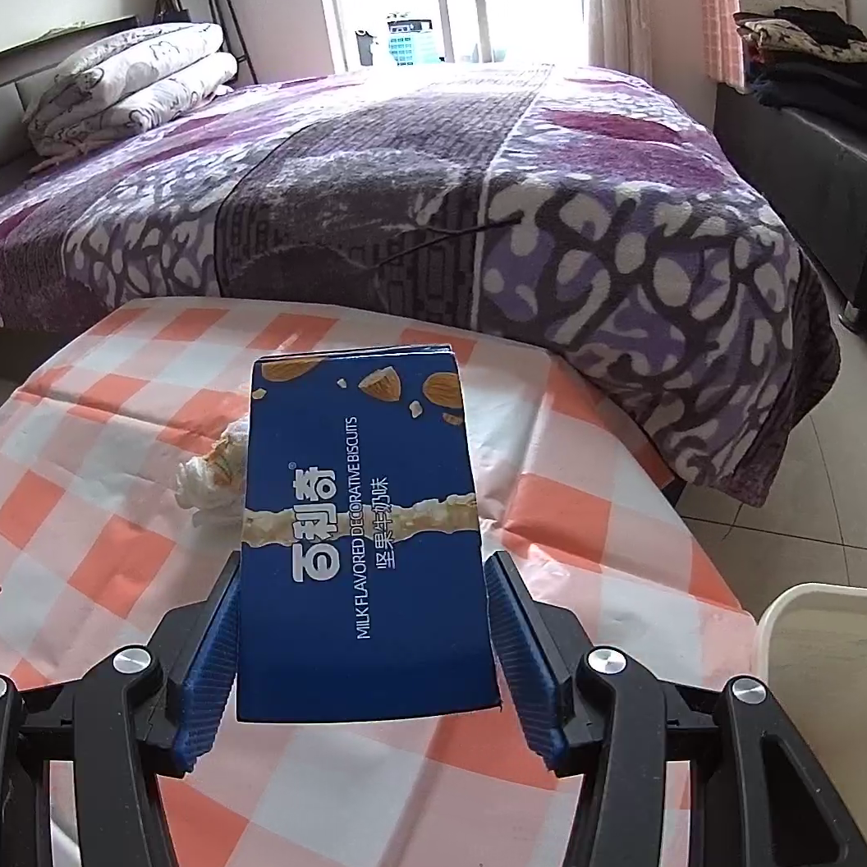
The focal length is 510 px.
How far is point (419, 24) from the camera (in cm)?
188.0
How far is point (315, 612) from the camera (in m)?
0.10
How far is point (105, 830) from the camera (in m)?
0.04
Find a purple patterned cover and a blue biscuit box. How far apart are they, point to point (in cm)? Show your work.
Purple patterned cover: at (557, 208), depth: about 34.2 cm
Blue biscuit box: at (361, 542), depth: about 10.7 cm
Difference in the image plane: about 24.5 cm
Depth difference = 34.2 - 10.7 = 23.5 cm
Total distance = sqrt(difference in the image plane^2 + depth difference^2) = sqrt(24.5^2 + 23.5^2) = 33.9 cm
